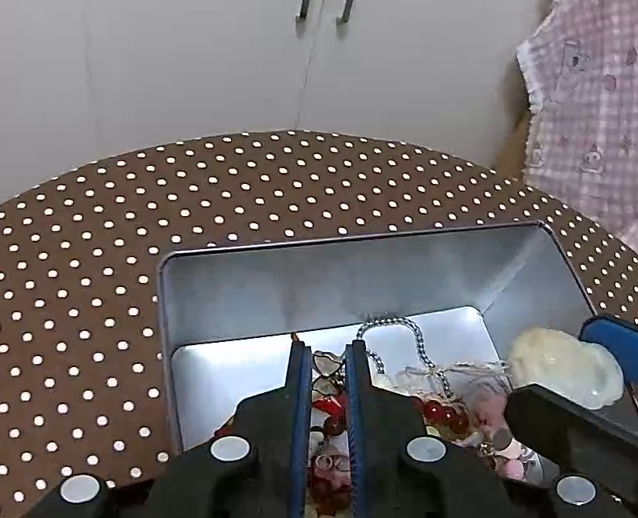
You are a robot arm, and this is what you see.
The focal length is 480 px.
Where along the depth axis is the surface at x=588, y=397, counting from the camera? A rough figure will do. Answer: 12 cm
Using depth, how far is the surface at x=126, y=174 from the surface at x=248, y=11? A rough figure will do. Answer: 55 cm
From the camera, how far is the surface at x=522, y=306? A rough figure will do. Answer: 19 cm
Identify whichever of the surface at x=82, y=97 and the surface at x=364, y=170 lies farther from the camera. Answer: the surface at x=82, y=97
How much extra depth does the surface at x=248, y=11 have over the surface at x=126, y=174? A rough figure will do. Answer: 43 cm
i need the depth for the surface at x=27, y=346
A rough figure will do. Answer: 17 cm
How much is the distance from the surface at x=588, y=397 to the surface at x=364, y=170? A rough figure will do. Answer: 18 cm
